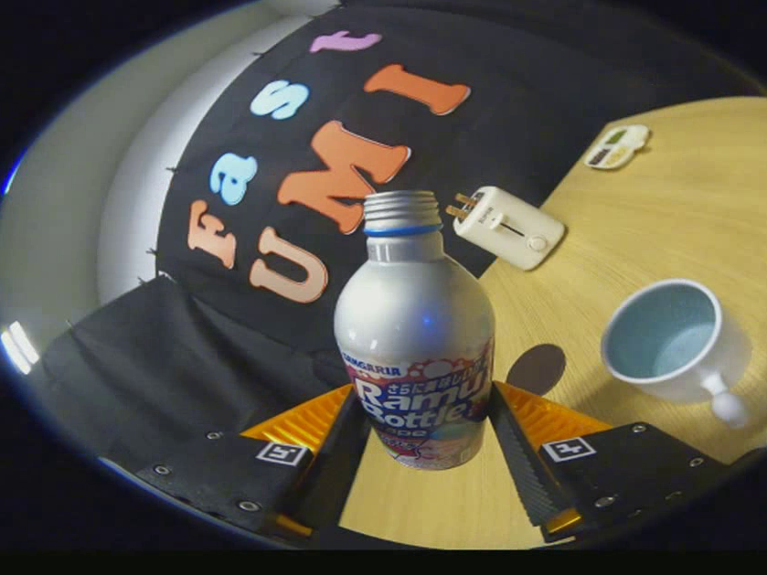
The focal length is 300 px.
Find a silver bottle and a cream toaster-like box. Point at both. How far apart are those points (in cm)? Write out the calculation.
Silver bottle: at (416, 335), depth ≈ 9.9 cm
Cream toaster-like box: at (508, 227), depth ≈ 49.6 cm
Gap in the image plane ≈ 20.9 cm
Depth gap = 49.6 - 9.9 = 39.7 cm
Total distance = sqrt(gap in the image plane^2 + depth gap^2) = sqrt(20.9^2 + 39.7^2) = 44.9 cm
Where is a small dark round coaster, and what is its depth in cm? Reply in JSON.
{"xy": [537, 368], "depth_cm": 35.3}
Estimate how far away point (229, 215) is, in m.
1.016
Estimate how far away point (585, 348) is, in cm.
29.3
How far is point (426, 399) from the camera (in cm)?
10.8
